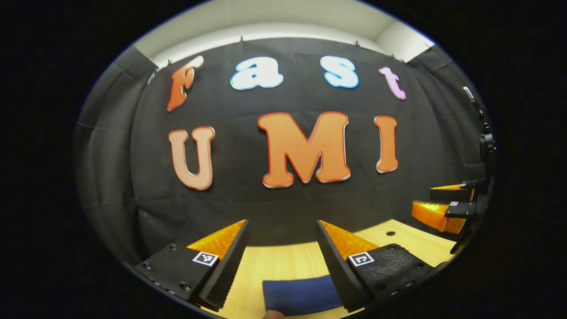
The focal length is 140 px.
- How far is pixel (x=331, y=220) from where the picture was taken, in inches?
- 27.6 in
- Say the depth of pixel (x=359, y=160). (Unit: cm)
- 68.5 cm
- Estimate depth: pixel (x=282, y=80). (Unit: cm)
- 64.8 cm
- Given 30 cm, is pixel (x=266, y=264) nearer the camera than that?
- nope
